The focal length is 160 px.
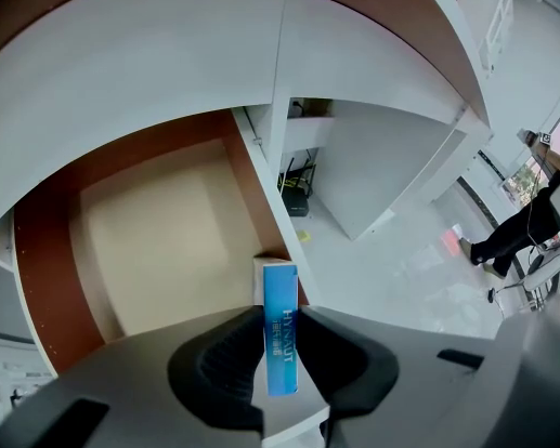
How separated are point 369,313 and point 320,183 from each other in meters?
0.81

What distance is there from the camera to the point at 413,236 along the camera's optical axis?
1006 millimetres

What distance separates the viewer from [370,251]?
0.90m

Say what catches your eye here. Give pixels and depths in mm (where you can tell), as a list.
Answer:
- open drawer (42, 266)
- small blue box (278, 287): 106 mm

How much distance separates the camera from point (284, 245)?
153 mm

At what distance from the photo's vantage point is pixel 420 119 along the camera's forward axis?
36.9 centimetres

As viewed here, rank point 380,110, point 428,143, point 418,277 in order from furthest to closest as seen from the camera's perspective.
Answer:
point 418,277 > point 380,110 > point 428,143

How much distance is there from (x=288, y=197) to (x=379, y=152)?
561 mm

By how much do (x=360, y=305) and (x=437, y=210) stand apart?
1.32 metres

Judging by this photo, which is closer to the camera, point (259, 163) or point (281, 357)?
point (281, 357)

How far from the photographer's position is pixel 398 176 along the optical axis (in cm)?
53.3

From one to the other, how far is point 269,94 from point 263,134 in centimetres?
4.2

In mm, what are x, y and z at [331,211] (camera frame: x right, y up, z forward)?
(327, 79, 1006)

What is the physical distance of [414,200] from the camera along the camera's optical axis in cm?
122.8

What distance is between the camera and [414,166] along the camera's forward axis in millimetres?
459

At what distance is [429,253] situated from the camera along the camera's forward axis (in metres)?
0.94

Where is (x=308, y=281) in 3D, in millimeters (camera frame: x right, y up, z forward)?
(27, -56, 151)

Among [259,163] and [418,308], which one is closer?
[259,163]
